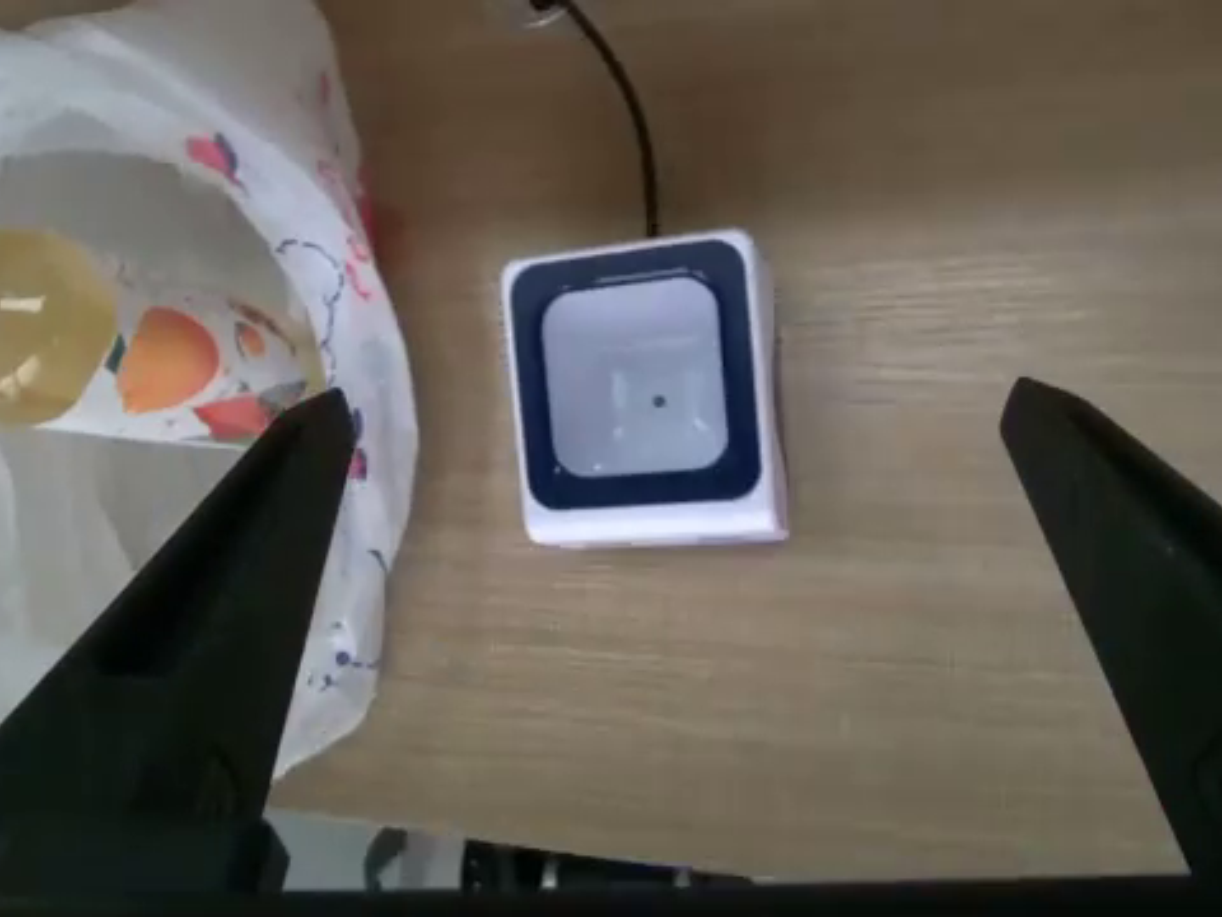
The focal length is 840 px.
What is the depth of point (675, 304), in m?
0.293
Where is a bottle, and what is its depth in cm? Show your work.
Position in the image: (39, 345)
Edge pixels: (54, 427), (74, 242)
Size in the image = √((74 - 54)² + (427 - 242)²) = 186 px
Real size ≈ 6.3 cm
Depth = focal length × real size / size in the image = 840 × 6.3 / 186 = 28.5 cm
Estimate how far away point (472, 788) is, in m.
0.364
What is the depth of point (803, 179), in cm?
35.1
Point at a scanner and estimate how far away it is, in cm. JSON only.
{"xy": [645, 385], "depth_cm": 29.7}
